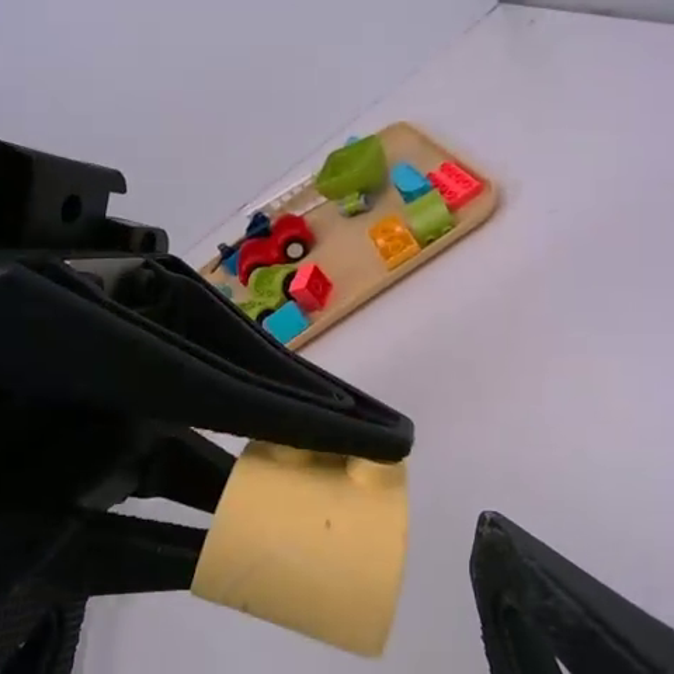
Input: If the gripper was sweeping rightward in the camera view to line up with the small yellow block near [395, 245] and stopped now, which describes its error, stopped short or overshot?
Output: stopped short
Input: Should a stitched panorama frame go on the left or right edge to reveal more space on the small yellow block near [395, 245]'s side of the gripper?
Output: right
